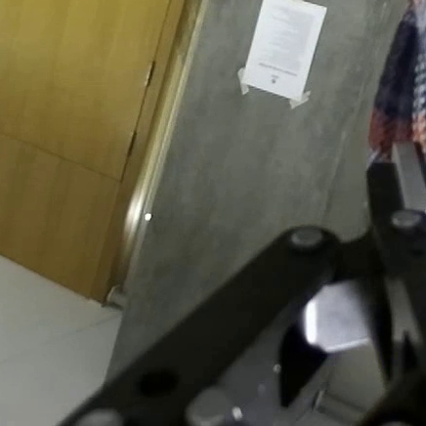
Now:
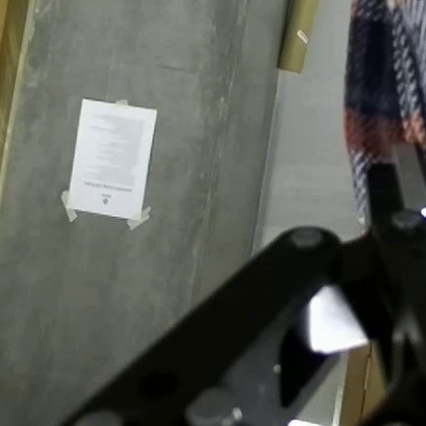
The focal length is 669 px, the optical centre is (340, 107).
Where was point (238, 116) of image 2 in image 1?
hidden
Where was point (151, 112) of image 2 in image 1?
[322, 9]
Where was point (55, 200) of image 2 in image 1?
[232, 75]
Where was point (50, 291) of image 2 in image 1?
[219, 151]
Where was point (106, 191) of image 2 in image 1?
[276, 72]
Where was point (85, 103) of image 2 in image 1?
out of view
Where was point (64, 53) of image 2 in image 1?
out of view
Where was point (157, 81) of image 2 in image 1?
out of view
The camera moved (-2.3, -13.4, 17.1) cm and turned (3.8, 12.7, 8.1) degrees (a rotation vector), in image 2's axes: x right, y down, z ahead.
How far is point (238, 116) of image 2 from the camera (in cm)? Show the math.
In image 1: hidden, so can't triangulate
Depth by eye ≈ 188.0 cm
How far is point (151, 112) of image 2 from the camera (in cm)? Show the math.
In image 1: (322, 9)
Lens distortion: small
Without the rotation = (322, 9) rotated by (-3.8, -12.7, -8.1) degrees = (160, 66)
Shift in y = 66 - 112 = -46 px
Pixels from centre = 66 - 107 = -41 px
Depth = (focal length × move down - pixels from centre × move ahead) / shift = (669 × (-13.4) - (-41) × 17.1) / (-46) = (-8964.6 - (-701.1)) / (-46) = -8263.5 / (-46) = 179.6 cm
